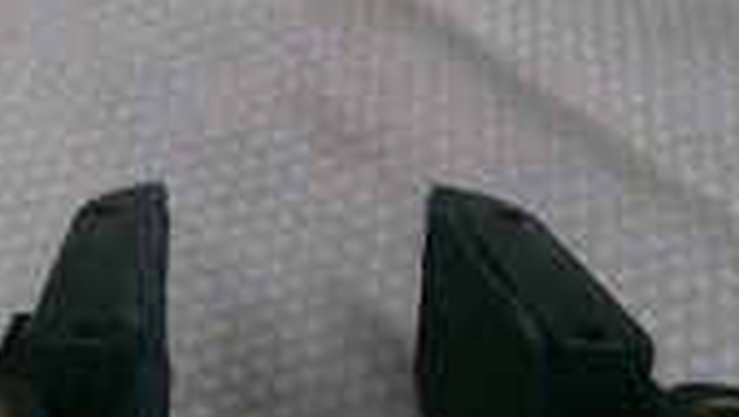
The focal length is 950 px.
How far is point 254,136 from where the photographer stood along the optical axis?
0.131 meters

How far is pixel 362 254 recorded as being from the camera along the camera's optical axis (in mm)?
122

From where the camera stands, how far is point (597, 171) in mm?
133

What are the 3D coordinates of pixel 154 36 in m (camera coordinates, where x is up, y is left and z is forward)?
(0.025, 0.032, 0.138)

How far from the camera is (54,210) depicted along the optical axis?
0.121m

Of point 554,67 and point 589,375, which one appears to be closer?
point 589,375

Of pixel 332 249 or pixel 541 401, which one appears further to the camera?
pixel 332 249

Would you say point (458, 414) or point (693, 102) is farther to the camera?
point (693, 102)

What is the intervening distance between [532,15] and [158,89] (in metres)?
0.057

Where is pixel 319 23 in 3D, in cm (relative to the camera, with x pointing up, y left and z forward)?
(2.7, 0.8, 14.2)

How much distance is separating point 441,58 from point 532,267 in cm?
6.4

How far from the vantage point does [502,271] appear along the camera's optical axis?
0.083m

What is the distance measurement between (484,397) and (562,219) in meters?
0.051

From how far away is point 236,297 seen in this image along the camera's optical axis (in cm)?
11.8

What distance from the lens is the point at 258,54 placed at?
138mm

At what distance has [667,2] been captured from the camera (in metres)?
0.151

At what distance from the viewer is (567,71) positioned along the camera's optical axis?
14.2cm

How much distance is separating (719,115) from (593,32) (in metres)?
0.021

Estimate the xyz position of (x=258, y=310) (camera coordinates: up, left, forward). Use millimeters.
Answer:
(-13, 14, 117)
